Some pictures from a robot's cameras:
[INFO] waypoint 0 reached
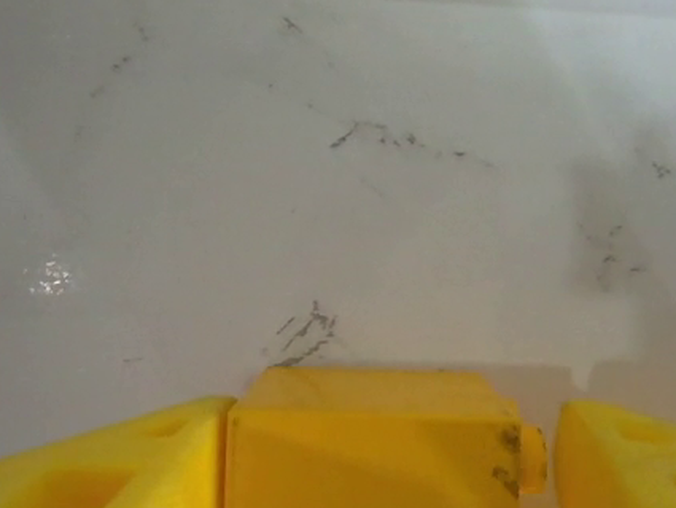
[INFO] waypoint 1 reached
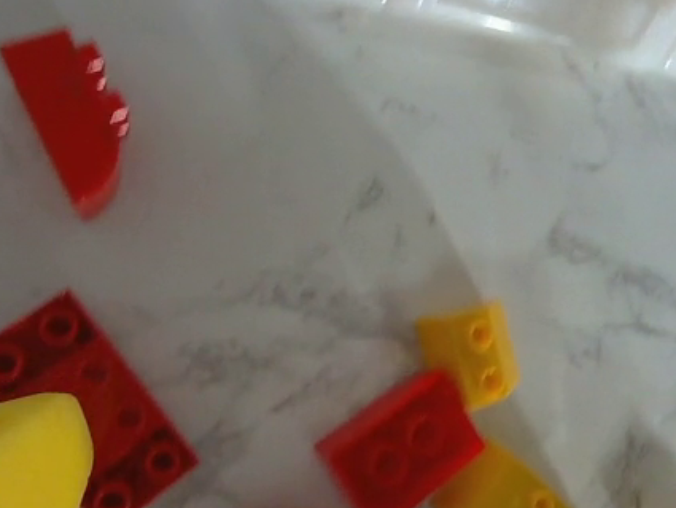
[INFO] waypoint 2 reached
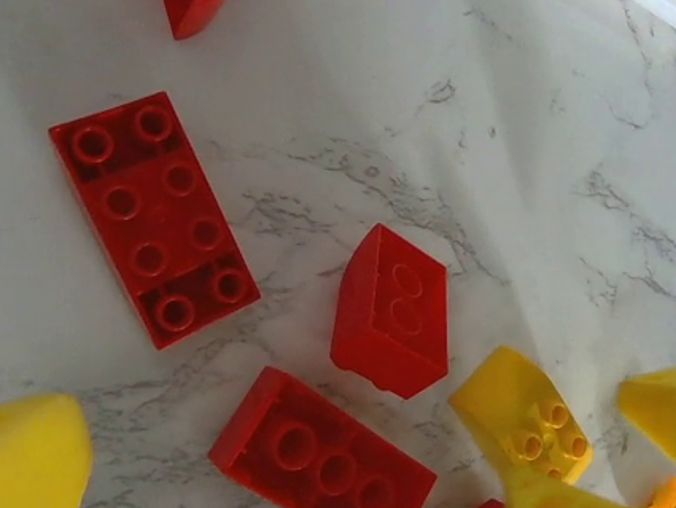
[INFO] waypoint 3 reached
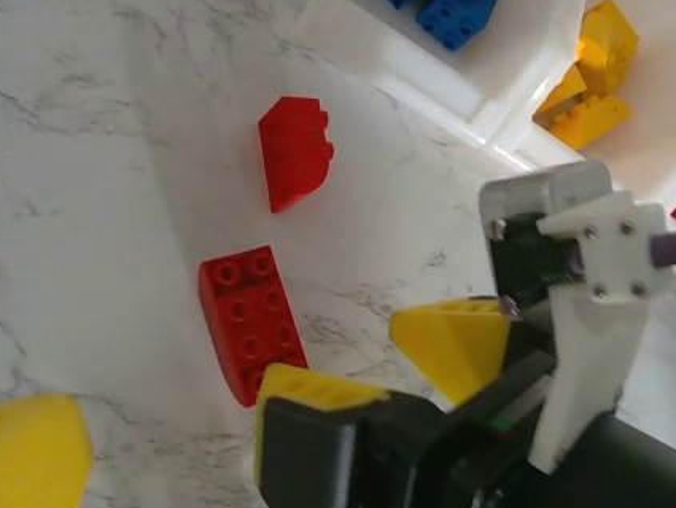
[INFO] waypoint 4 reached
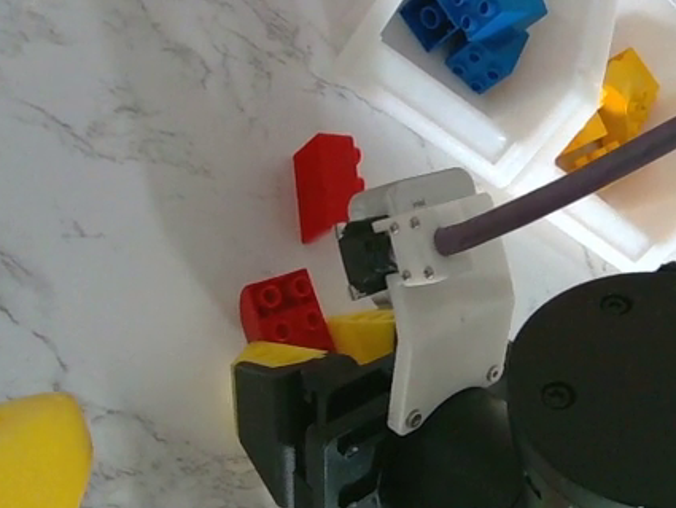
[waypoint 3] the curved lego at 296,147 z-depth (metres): 0.284
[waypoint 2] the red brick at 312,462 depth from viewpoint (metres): 0.188
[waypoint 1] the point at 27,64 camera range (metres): 0.175
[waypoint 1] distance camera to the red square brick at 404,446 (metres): 0.207
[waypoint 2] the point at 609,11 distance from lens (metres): 0.274
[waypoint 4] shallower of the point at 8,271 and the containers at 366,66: point at 8,271
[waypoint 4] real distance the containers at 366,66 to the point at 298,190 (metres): 0.072
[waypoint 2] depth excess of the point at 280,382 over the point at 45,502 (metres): 0.090
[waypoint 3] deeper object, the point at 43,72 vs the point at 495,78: point at 495,78
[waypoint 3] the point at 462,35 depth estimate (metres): 0.363
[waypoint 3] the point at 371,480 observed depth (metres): 0.173
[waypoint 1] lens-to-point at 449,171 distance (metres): 0.247
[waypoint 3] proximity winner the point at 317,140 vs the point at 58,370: point at 58,370
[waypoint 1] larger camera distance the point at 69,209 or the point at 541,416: point at 541,416
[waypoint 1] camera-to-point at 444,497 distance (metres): 0.225
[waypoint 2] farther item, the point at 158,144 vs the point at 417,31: point at 417,31
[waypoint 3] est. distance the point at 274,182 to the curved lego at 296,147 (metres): 0.024
